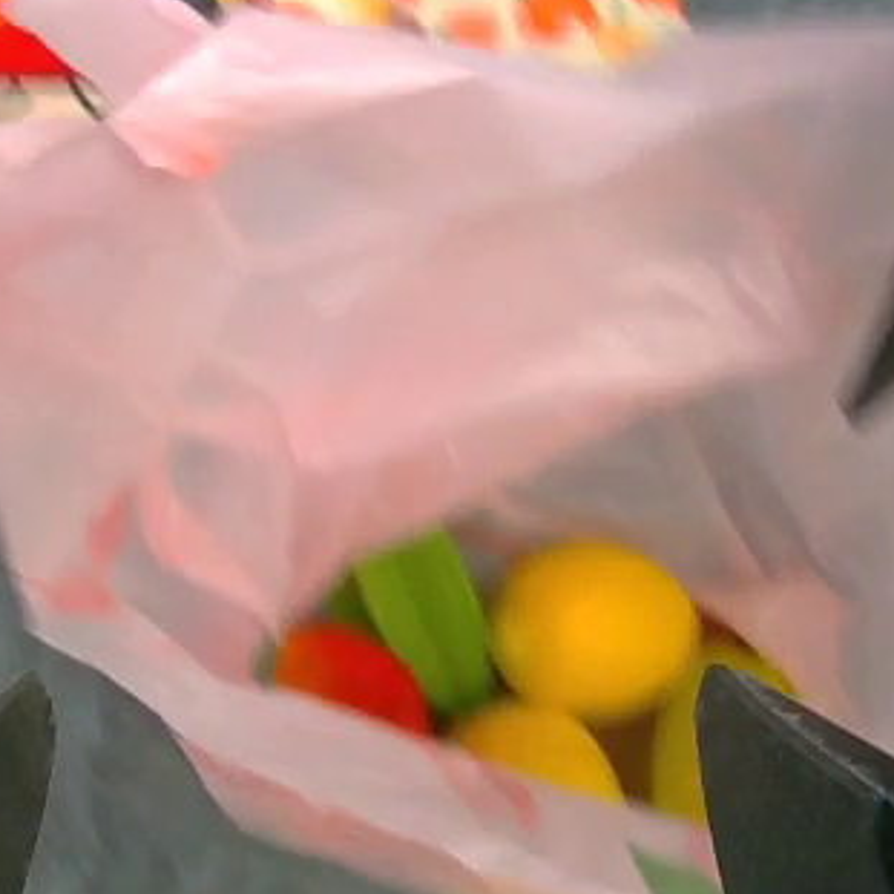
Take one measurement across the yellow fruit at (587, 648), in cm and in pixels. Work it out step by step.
Real size ≈ 6.6 cm
Opposite edges: (567, 708), (623, 548)
Apparent size = √((623 − 567)² + (708 − 548)²) = 170 px
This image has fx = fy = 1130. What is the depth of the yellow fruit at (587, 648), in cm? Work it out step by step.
Distance = focal length × real size ÷ apparent size = 1130 × 6.6 ÷ 170 = 43.9 cm
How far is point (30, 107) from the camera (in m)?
0.443
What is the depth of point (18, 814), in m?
0.135
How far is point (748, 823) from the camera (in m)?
0.129
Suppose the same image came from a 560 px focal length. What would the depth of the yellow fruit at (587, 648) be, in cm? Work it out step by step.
Distance = focal length × real size ÷ apparent size = 560 × 6.6 ÷ 170 = 21.7 cm
